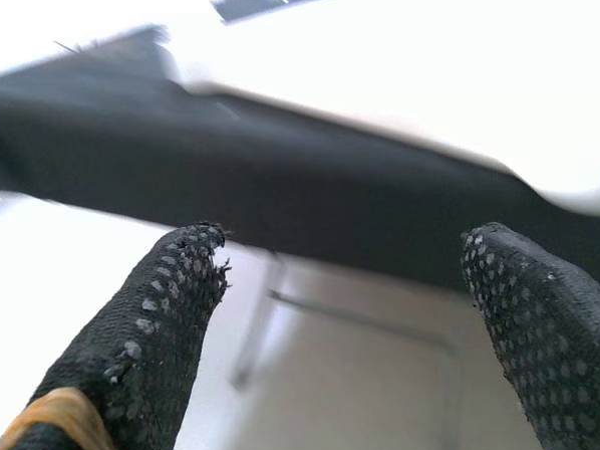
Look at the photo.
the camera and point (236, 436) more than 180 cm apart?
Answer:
No.
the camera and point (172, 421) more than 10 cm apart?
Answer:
No.
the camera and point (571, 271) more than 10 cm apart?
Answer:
No.
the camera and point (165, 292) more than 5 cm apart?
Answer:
Yes.
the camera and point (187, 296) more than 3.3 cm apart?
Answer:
Yes.
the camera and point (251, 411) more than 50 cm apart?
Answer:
Yes.
